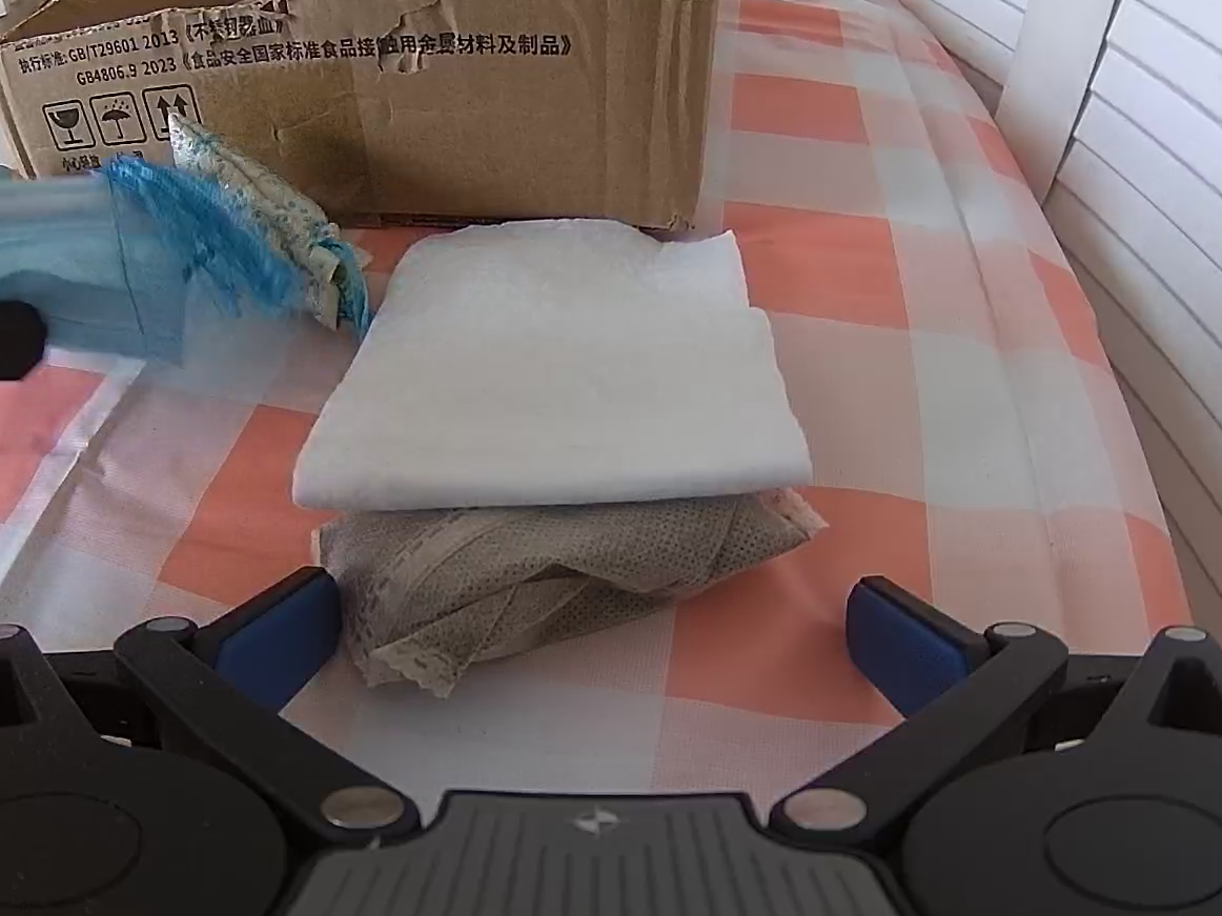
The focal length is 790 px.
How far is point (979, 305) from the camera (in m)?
0.216
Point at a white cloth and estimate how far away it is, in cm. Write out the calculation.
Pixel: (549, 359)
Edges: (350, 369), (773, 355)
Apparent size = sqrt((773 - 350)^2 + (369 - 355)^2) = 423 px
Physical size ≈ 8.7 cm
Distance from the camera = focal length * physical size / apparent size = 790 * 8.7 / 423 = 16.2 cm
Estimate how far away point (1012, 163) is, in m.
0.292
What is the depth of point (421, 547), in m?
0.127
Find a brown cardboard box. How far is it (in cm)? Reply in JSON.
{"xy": [531, 79], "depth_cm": 19.6}
